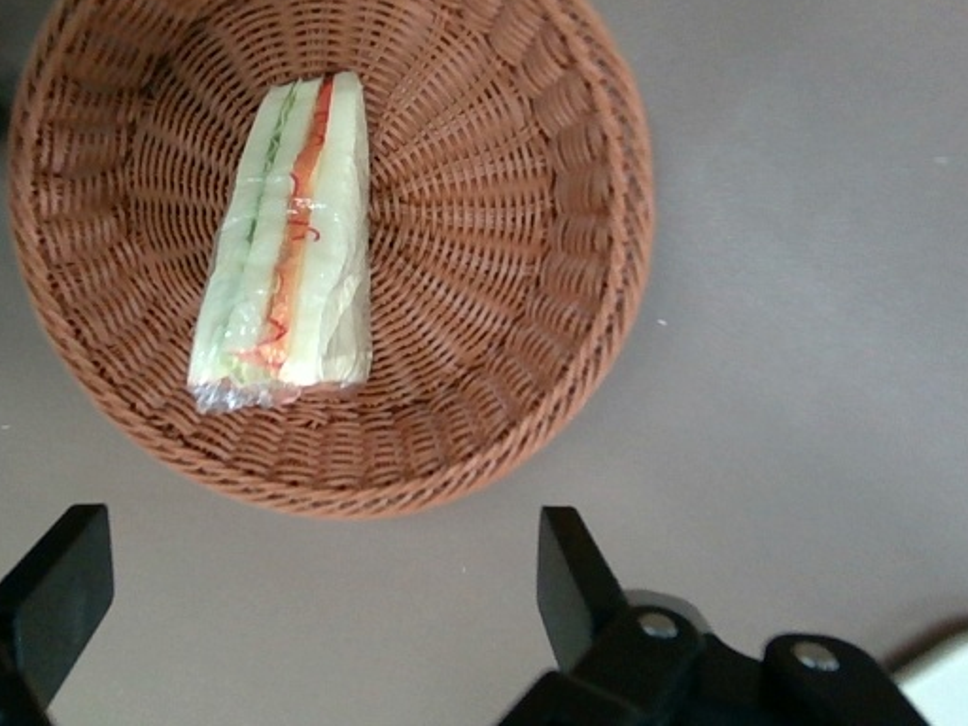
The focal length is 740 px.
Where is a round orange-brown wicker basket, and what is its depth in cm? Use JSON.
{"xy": [570, 159], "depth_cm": 33.0}
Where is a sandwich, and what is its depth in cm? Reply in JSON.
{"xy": [286, 244], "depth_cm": 28.7}
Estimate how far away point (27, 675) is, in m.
0.113
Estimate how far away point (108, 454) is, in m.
0.436
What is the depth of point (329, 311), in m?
0.283
